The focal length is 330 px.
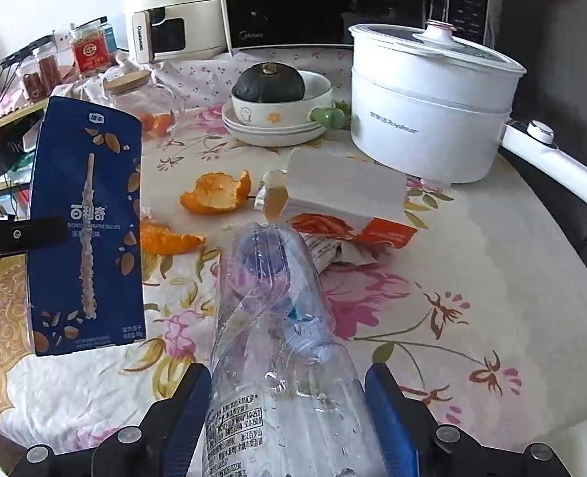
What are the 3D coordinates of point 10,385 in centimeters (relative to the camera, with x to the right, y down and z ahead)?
(-27.0, 12.7, 20.7)

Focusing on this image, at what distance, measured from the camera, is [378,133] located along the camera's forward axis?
0.390 meters

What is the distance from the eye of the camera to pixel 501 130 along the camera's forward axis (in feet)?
1.099

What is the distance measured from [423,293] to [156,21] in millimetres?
675

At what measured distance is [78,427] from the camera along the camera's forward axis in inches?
7.40

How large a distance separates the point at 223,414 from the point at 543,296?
1.074 ft

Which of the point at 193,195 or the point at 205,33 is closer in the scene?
the point at 193,195

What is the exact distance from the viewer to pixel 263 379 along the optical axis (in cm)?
10.1

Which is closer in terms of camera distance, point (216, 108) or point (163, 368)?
point (163, 368)

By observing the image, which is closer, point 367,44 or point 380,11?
point 367,44

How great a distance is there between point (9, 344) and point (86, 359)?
4.62 inches

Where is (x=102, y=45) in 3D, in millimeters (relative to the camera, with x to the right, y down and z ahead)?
(-445, -481, 604)

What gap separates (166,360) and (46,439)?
0.135m

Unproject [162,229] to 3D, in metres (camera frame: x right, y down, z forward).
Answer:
(-0.136, -0.013, 0.331)

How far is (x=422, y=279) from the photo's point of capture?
11.36 inches

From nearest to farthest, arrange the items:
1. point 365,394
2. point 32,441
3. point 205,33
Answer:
point 365,394 → point 32,441 → point 205,33

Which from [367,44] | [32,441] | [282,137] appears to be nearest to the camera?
[32,441]

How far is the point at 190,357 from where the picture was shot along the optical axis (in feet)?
0.785

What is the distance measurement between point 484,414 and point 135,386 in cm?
26.7

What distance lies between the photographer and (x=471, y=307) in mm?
262

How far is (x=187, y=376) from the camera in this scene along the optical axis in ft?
0.330

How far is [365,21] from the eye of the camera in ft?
1.563

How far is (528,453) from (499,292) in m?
0.255
